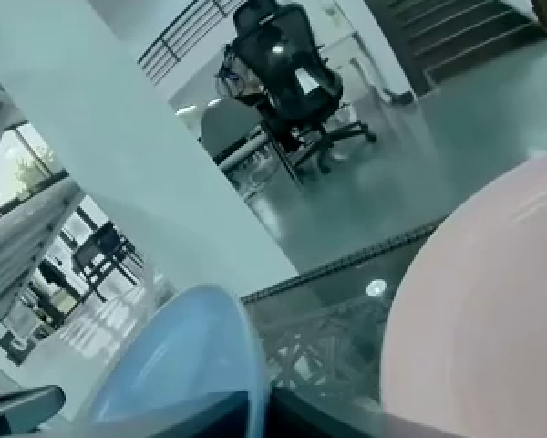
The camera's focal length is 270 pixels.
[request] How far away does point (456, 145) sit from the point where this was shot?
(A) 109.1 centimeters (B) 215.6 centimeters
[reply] (A) 109.1 centimeters
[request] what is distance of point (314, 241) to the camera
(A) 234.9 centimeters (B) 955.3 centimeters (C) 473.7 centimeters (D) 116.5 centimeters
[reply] (D) 116.5 centimeters
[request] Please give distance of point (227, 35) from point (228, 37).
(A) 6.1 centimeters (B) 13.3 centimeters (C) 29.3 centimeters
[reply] (A) 6.1 centimeters
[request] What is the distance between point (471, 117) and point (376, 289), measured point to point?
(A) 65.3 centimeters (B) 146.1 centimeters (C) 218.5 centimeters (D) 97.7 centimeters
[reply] (B) 146.1 centimeters
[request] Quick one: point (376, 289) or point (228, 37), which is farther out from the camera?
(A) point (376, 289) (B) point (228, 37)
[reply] (B) point (228, 37)
